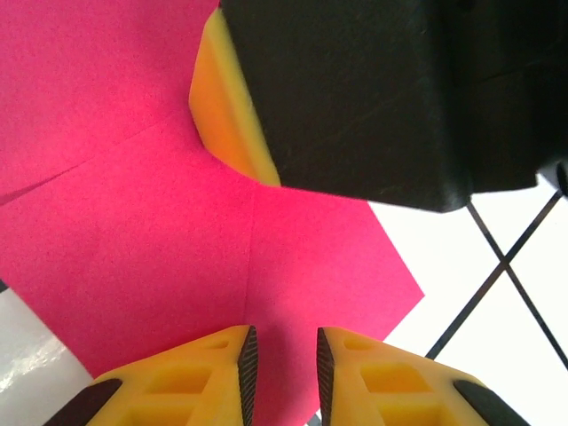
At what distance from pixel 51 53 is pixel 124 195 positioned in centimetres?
4.1

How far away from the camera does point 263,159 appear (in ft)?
0.234

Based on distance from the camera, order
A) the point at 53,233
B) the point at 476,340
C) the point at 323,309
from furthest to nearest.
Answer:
1. the point at 476,340
2. the point at 323,309
3. the point at 53,233

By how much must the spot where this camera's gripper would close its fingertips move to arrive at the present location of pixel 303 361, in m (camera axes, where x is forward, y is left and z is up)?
(0.012, -0.005, -0.010)

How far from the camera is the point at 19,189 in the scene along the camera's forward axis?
84mm

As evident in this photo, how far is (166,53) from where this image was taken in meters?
0.102

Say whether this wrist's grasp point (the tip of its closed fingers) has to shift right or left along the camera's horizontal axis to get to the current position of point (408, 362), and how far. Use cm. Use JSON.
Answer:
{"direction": "right", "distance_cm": 2.4}

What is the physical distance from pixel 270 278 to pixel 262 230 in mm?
15

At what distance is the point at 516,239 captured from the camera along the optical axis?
5.87 inches

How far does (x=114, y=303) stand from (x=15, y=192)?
3.6 centimetres

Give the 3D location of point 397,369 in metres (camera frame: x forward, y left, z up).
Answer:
(0.069, -0.023, -0.031)

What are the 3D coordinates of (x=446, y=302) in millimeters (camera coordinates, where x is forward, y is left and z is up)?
(130, -61, -32)

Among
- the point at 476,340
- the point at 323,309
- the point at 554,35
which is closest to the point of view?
the point at 554,35

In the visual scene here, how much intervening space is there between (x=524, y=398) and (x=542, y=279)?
0.164 ft

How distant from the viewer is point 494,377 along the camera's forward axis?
0.439ft

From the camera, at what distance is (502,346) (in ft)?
0.451

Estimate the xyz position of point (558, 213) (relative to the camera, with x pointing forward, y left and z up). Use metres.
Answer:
(0.163, -0.129, 0.001)

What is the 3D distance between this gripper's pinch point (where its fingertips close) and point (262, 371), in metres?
0.015

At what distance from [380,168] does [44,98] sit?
0.085 meters

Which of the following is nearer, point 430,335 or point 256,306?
point 256,306

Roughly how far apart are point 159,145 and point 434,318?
4.32 inches

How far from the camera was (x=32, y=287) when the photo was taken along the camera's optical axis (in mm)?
82

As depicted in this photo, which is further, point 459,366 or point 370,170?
point 459,366

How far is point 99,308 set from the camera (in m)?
0.087

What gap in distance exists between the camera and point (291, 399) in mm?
102

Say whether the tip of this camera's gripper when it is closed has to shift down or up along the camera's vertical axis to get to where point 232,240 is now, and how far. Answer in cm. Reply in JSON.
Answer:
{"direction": "up", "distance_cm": 2.7}

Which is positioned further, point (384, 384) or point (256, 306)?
point (256, 306)
